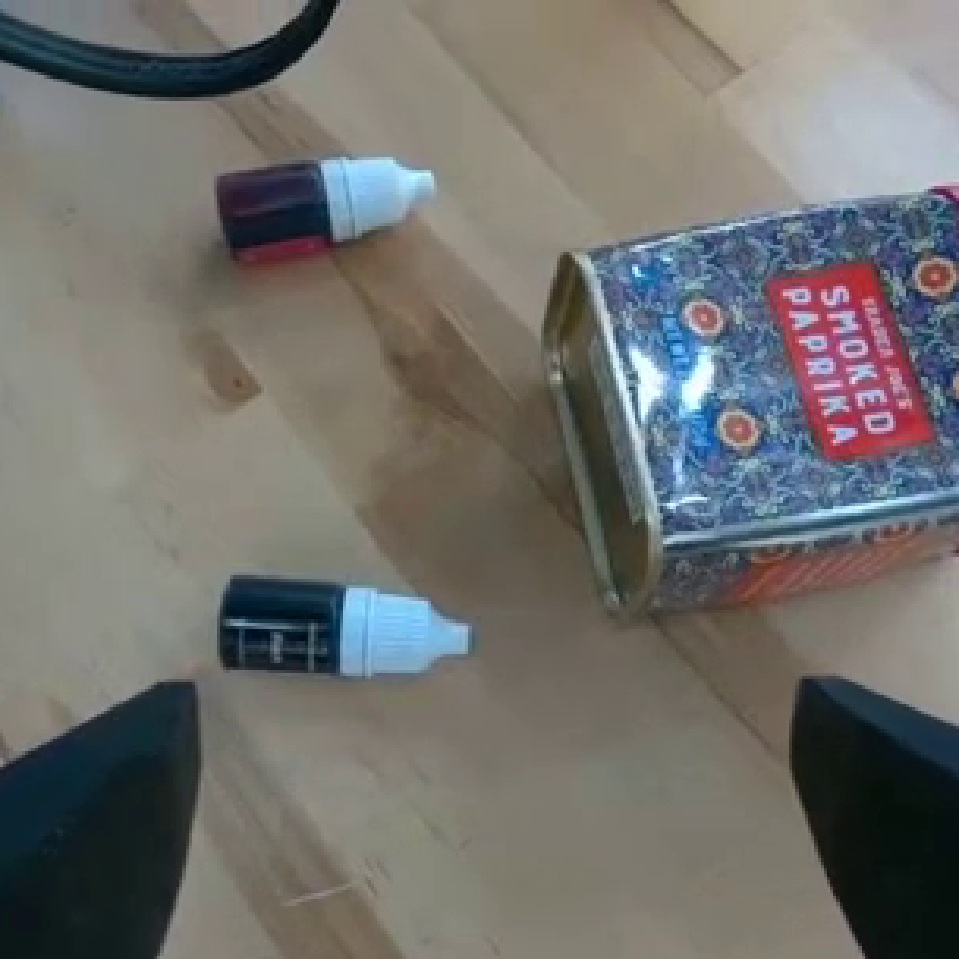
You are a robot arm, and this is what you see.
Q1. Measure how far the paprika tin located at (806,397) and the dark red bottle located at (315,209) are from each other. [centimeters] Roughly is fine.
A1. 11 cm.

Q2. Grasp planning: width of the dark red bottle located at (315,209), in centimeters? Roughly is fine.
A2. 2 cm.

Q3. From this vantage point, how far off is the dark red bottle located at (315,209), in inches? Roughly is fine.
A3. 9 in.

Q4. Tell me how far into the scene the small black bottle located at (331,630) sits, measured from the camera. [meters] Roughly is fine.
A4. 0.20 m.

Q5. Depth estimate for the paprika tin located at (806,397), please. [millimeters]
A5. 182 mm.

